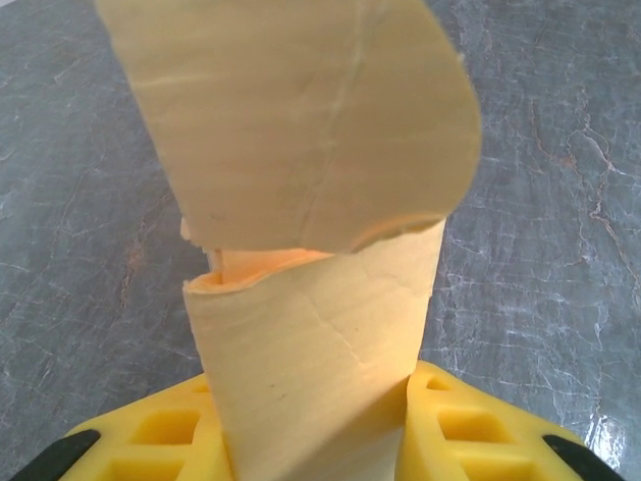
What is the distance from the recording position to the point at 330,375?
0.069m

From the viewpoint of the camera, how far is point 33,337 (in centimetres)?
20.2

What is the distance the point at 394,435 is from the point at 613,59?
407mm

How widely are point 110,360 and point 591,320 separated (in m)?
0.246

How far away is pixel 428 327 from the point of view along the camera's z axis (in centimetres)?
20.6

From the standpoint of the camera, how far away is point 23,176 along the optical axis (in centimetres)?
26.6

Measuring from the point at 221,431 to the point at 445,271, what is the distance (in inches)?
7.21

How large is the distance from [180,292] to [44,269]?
8.4 centimetres

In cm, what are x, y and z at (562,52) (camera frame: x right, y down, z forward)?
(20.9, -16.3, 34.8)

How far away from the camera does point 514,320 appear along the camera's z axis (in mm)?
209

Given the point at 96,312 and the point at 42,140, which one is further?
the point at 42,140

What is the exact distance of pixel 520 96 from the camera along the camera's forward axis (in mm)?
313

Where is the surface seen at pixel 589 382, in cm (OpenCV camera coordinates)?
(12.8, 6.8, 19.1)

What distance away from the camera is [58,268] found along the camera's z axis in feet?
0.741

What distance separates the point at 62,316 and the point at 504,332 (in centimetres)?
23.2

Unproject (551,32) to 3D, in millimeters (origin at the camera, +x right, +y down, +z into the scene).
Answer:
(211, -190, 366)

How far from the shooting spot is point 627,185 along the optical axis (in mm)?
261

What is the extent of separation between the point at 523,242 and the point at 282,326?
0.215 m

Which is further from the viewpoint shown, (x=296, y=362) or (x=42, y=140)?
(x=42, y=140)

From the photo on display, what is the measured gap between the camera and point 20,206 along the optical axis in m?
0.251

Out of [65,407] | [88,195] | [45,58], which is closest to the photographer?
[65,407]

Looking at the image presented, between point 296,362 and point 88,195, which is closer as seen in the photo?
point 296,362

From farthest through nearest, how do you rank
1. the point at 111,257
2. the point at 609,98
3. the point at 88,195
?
1. the point at 609,98
2. the point at 88,195
3. the point at 111,257
